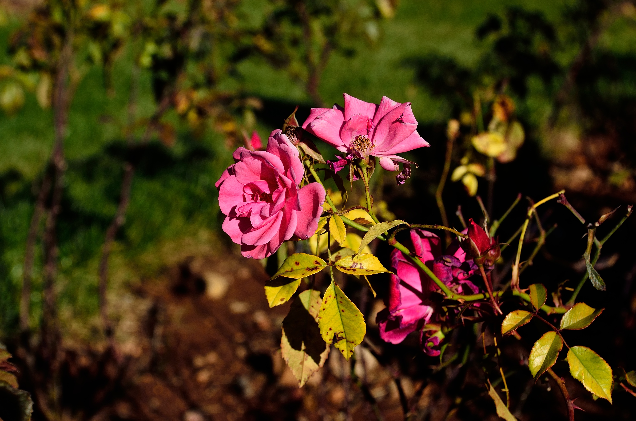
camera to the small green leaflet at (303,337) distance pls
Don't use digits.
three hundred ninety-five millimetres
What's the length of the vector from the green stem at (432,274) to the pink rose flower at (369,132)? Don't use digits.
eighty millimetres
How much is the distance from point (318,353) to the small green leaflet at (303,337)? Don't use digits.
twelve millimetres
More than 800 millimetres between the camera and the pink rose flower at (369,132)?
no
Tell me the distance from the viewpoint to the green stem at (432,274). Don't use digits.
three hundred fifty-eight millimetres
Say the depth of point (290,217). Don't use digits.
three hundred forty-four millimetres
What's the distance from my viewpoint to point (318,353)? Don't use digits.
three hundred ninety-five millimetres
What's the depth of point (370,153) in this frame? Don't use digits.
three hundred fifty-eight millimetres
